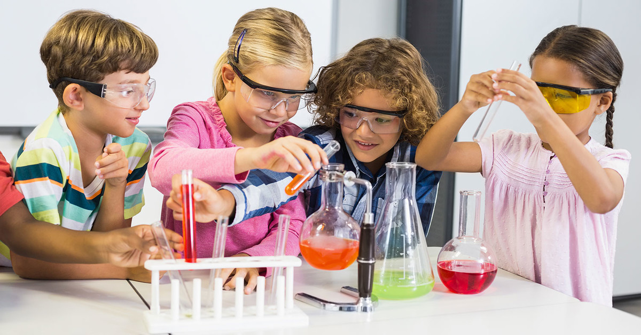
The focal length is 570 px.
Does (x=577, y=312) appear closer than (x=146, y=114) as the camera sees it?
Yes

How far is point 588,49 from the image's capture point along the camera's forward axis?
152cm

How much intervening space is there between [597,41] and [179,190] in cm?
118

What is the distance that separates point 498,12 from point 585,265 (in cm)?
231

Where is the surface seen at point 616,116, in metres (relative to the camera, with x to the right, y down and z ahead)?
(1.79, -0.31, 3.46)

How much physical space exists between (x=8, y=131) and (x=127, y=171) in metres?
1.93

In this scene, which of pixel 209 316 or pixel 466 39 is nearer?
pixel 209 316

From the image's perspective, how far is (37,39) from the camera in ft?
9.98

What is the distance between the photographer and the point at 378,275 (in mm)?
1232

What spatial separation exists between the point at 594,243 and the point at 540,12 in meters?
2.33

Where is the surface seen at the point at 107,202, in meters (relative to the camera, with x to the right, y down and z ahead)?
(-0.57, 0.09, 1.52)

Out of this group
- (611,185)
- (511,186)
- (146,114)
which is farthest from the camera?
(146,114)

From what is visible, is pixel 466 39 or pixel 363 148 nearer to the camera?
pixel 363 148

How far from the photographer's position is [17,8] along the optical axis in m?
2.99

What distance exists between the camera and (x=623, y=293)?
141 inches

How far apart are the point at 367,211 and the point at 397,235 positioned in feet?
0.38

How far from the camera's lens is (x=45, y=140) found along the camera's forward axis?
4.63 feet

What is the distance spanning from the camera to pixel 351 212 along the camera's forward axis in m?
1.68

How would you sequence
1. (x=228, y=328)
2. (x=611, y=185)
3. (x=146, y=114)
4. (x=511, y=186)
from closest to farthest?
(x=228, y=328) < (x=611, y=185) < (x=511, y=186) < (x=146, y=114)

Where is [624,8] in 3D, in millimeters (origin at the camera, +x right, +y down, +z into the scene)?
(1825, -955, 3434)

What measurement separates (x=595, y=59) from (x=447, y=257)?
690mm

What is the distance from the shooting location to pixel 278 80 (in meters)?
1.49

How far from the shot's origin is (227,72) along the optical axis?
1606mm
